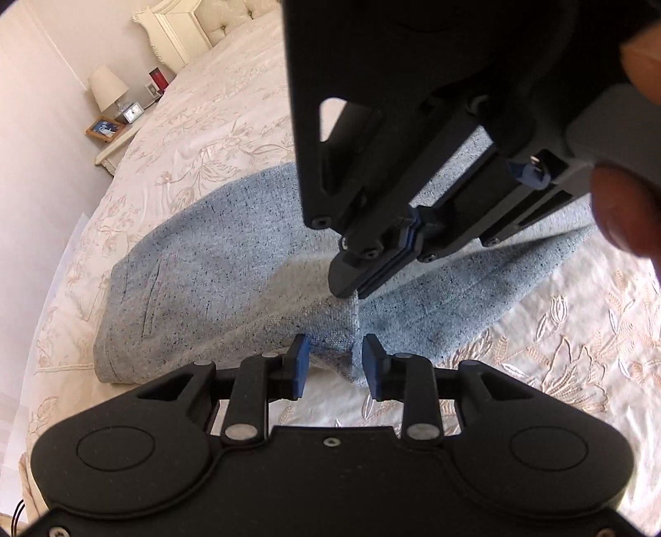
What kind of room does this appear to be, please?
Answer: A bedroom
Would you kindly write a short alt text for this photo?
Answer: Two black grippers work at the edge of a folded blue-grey garment on a cream floral bedspread.
So how far away from us is the lamp at [108, 87] in this picture? In meters, please. Tell me briefly.
Answer: About 1.117 metres from the camera.
Could you estimate how far the surface at [526, 250] is from the camera? In meters, please. Answer in a sentence.
Answer: That's 0.175 metres.
distance from camera to the clock at [133, 112]? In meters, please. Tell me briefly.
Answer: About 1.236 metres.
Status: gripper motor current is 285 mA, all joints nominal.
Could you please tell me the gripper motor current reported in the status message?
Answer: The reported gripper motor current is 285 mA.
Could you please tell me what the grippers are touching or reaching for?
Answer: A piece of blue-grey fabric
Let me know the depth of the cream floral bedspread at [215, 124]. In meters, please. Tell me briefly.
Answer: About 0.510 metres.
